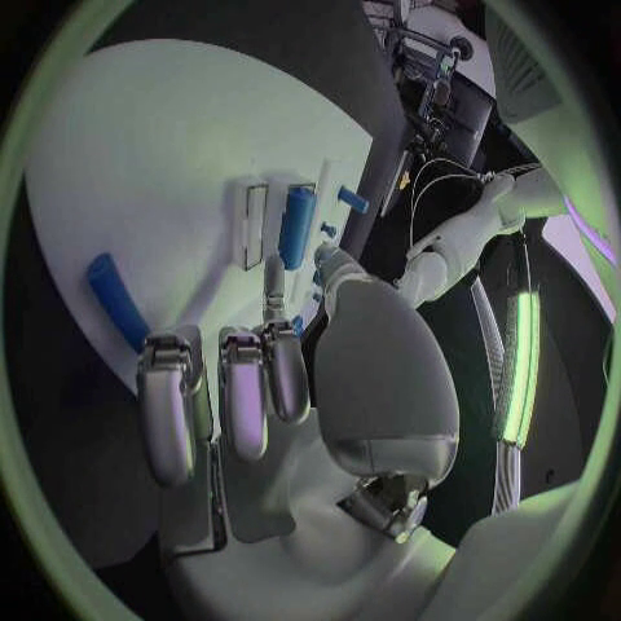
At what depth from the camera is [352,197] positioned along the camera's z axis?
21.6cm

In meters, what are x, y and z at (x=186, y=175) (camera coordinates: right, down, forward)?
(-0.064, -0.057, 0.069)

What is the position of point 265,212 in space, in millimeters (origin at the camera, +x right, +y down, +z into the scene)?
(-30, -57, 119)

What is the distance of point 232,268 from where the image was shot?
0.444 ft

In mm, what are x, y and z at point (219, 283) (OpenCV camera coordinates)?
(-71, -16, 130)

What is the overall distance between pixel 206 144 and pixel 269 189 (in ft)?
0.165

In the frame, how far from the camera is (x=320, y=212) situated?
0.211 m

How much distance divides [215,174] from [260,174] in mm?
38

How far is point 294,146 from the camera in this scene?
12.3 cm

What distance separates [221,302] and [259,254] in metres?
0.047

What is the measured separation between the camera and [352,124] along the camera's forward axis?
17.1 cm

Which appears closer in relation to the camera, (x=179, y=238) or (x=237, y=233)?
(x=179, y=238)

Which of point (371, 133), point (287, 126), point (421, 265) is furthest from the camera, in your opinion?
point (421, 265)

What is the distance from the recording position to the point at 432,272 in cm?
30.6

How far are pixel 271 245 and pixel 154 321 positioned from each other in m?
0.102

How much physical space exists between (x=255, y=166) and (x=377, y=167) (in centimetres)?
36.6

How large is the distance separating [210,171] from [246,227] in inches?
1.57

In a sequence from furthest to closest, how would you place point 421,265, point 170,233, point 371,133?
point 421,265
point 371,133
point 170,233

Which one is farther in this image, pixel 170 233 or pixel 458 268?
pixel 458 268

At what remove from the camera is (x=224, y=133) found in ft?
0.240

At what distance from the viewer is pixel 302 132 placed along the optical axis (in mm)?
120

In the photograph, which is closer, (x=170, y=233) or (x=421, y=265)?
(x=170, y=233)

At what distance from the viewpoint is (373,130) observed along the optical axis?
0.227 m
